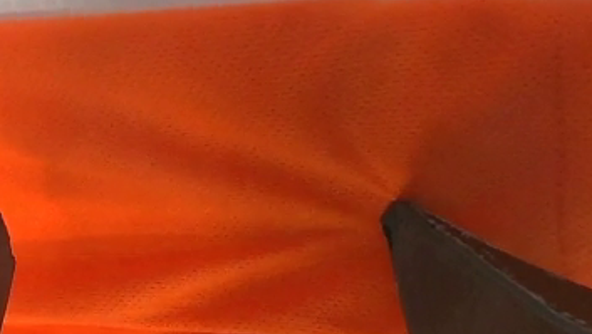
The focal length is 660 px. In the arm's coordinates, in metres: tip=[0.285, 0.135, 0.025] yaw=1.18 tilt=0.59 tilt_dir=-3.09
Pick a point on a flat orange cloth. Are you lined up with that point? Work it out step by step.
Flat orange cloth: at (171, 101)
Going straight down, the gripper lands at: (209, 206)
Offset right in the picture ≈ -0.008 m
Offset up in the picture ≈ 0.026 m
Picture right, in the arm's axes = (cos(yaw), sin(yaw)) = (cos(1.18), sin(1.18)) = (0.381, 0.925)
Picture up, in the arm's axes = (-sin(yaw), cos(yaw)) = (-0.925, 0.381)
Move = offset right · picture right + offset up · picture up = -0.008 · (0.381, 0.925) + 0.026 · (-0.925, 0.381) = (-0.027, 0.003) m
Target = tip + move = (0.285, 0.135) + (-0.027, 0.003) = (0.258, 0.138) m
Length of the move = √((-0.027)² + 0.003²) = 0.027 m
Lined up (within 0.02 m)? 0.027 ≥ 0.02, so no
